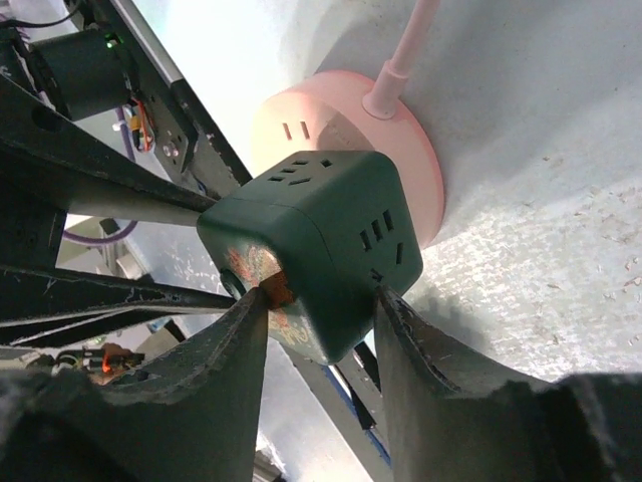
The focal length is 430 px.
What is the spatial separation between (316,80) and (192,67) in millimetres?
155

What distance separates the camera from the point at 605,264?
0.15 metres

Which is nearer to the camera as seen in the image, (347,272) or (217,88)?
(347,272)

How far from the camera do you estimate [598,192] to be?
0.14m

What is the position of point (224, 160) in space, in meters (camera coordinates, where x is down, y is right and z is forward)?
(-0.061, -0.073, 0.328)

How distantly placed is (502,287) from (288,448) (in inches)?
21.50

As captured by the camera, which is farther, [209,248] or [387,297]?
[209,248]

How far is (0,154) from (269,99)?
104 millimetres

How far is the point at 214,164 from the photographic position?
0.34 metres

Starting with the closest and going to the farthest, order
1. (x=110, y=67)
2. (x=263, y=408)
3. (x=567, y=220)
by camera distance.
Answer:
(x=567, y=220) → (x=110, y=67) → (x=263, y=408)

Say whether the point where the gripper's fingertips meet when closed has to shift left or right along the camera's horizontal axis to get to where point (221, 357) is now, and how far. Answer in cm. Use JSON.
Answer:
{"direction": "left", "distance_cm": 2.0}

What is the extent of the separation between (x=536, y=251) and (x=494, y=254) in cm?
1.9

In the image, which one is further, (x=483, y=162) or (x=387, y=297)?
(x=483, y=162)

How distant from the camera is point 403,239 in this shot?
0.16 metres

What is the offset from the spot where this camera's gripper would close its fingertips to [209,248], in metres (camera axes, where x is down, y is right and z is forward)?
(-0.015, -0.040, 0.006)

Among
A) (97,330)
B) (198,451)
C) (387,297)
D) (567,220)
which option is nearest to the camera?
(198,451)

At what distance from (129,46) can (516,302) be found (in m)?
0.33

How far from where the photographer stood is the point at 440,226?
19.7 cm

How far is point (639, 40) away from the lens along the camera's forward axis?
112mm

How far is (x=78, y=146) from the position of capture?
0.14m

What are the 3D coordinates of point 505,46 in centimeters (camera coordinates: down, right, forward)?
(-6.3, 5.9, 13.8)

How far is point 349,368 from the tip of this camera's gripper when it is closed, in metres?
0.21

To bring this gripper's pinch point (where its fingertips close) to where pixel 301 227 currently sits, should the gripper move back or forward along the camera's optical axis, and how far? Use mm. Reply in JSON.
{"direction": "back", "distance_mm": 22}

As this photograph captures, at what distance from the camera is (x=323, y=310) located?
13.5 cm

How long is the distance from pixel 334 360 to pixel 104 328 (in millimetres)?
97

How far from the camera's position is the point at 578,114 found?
131mm

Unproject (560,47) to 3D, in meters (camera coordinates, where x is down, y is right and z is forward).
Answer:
(-0.057, 0.071, 0.126)
